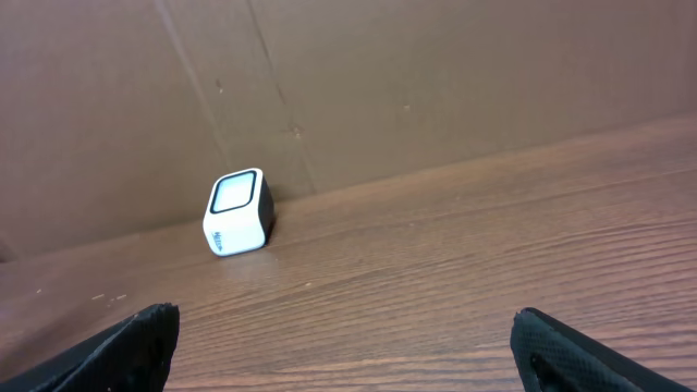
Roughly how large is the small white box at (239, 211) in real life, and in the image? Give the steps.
Actual size: about 11.1 cm
Edge pixels: (204, 220), (273, 203)
Size in pixels = sqrt((273 - 204)^2 + (220 - 203)^2) = 71 px
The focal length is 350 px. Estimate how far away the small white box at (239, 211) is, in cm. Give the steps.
Distance = focal length * actual size / size in pixels = 350 * 11.1 / 71 = 54.7 cm
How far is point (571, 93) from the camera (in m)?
0.55
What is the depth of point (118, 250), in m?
0.69
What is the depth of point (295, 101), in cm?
60.0
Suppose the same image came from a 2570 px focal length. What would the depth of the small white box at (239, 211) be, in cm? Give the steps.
Distance = focal length * actual size / size in pixels = 2570 * 11.1 / 71 = 401.8 cm
